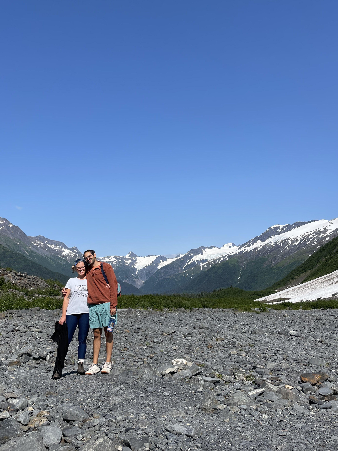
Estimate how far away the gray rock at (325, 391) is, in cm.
733.6
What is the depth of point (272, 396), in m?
7.016
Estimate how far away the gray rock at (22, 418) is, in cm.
592.6
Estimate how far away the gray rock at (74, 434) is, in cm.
546.1
